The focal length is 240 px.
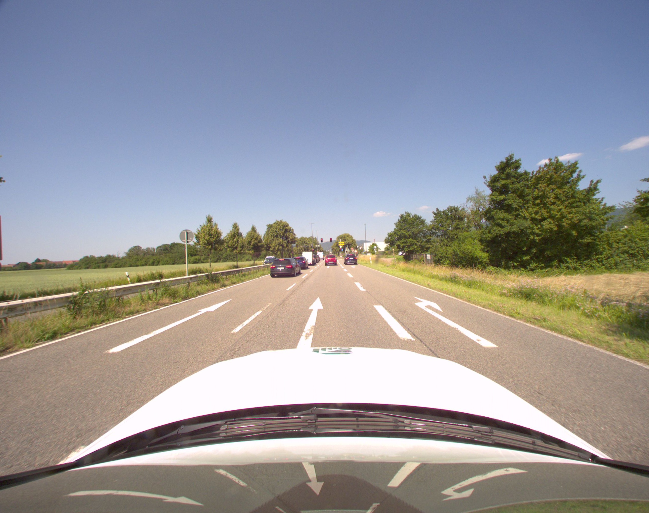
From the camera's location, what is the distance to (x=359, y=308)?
7.08 m

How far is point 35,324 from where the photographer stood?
5102mm

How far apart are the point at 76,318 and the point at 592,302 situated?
1319 cm

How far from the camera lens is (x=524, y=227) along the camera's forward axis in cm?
2005

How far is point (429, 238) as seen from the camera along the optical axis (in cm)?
4356

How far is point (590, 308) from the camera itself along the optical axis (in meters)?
5.95

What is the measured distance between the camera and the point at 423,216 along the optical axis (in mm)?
43168

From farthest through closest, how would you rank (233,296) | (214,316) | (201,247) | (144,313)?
(201,247), (233,296), (144,313), (214,316)

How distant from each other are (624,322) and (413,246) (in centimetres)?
3803

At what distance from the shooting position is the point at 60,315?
5378mm

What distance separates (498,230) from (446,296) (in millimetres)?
16243

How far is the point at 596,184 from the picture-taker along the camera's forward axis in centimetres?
2057

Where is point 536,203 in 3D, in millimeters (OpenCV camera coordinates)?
(17459, -4318, 20427)

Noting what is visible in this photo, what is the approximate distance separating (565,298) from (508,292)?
1985mm

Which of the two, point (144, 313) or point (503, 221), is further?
point (503, 221)

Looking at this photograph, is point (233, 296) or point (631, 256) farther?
point (631, 256)

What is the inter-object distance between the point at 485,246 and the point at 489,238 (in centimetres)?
505

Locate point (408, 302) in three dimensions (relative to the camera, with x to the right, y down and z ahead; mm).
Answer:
(2521, 1479, 7707)

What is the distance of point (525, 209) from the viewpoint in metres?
21.9

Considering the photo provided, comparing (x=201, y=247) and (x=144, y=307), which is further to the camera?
(x=201, y=247)

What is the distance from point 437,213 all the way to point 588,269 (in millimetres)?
25092

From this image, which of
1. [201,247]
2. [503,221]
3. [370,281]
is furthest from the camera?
[201,247]

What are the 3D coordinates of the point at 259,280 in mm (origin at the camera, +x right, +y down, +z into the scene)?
(-4487, 1634, 15755)
